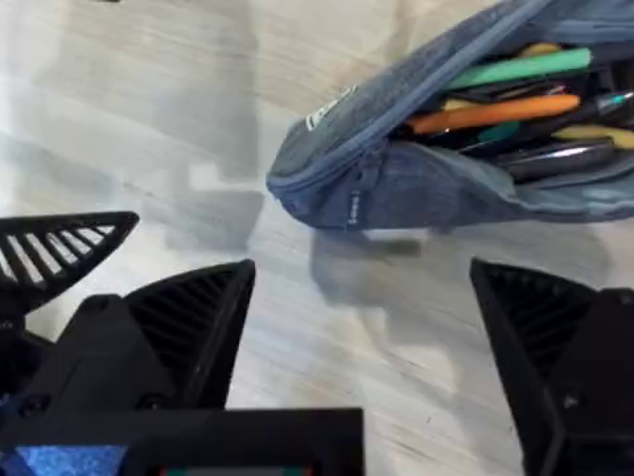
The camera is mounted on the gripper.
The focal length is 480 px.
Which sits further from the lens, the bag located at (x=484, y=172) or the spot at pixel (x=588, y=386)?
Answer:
The bag located at (x=484, y=172).
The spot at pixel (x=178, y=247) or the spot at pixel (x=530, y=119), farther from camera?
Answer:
The spot at pixel (x=178, y=247).
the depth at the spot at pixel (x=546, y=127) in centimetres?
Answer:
25 cm.
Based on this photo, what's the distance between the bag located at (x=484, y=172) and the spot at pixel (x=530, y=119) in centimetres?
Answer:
4 cm.
